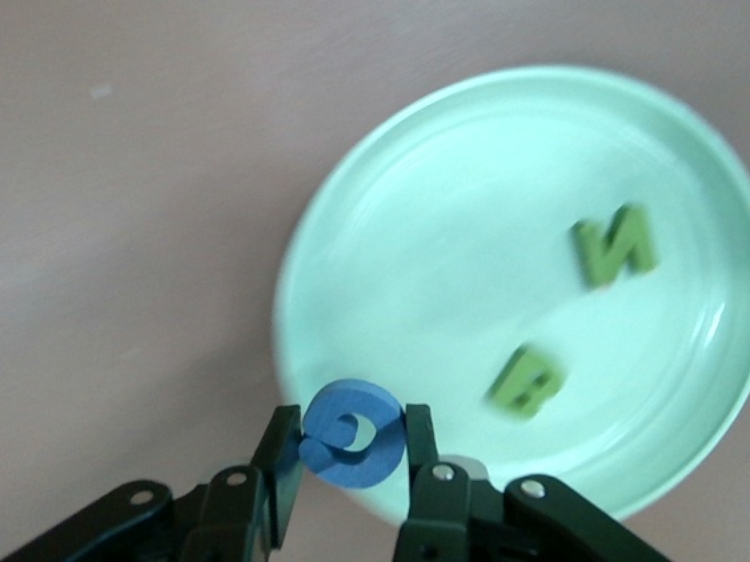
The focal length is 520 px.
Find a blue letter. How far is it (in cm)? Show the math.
Pixel: (352, 432)
Edges: (346, 488), (362, 380)
Size in the image = √((362 − 346)² + (488 − 380)²) = 109 px
Actual size ≈ 3.3 cm
Depth = focal length × actual size / size in the image = 520 × 3.3 / 109 = 15.7 cm
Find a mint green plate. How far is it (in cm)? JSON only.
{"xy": [702, 177], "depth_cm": 20.3}
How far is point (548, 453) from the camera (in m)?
0.24
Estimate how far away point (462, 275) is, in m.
0.22
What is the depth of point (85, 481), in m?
0.23
